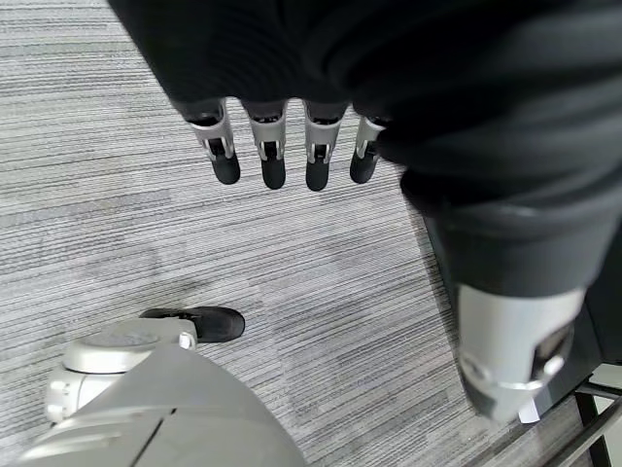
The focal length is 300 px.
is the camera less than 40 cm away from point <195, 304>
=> No.
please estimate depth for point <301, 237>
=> ~67.7 cm.
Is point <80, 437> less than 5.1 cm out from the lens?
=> No.
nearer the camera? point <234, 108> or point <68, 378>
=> Point <68, 378>.
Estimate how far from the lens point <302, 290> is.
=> ~66.1 cm.
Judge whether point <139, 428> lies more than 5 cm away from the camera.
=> Yes.
